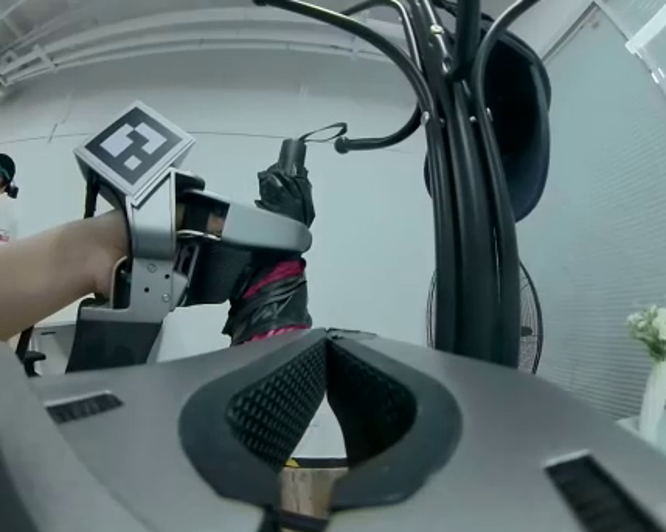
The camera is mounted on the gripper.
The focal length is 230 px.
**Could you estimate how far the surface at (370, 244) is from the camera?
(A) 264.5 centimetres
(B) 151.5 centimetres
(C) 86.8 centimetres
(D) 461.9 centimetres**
(B) 151.5 centimetres

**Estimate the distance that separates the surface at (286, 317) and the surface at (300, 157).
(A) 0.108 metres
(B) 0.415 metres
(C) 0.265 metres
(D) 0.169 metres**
(D) 0.169 metres

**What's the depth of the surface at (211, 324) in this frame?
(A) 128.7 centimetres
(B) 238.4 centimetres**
(A) 128.7 centimetres

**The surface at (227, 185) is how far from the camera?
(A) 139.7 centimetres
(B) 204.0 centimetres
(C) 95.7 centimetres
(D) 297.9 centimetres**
(A) 139.7 centimetres

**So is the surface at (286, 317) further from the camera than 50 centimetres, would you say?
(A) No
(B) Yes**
(A) No

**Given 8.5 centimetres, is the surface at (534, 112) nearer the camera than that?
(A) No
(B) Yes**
(A) No

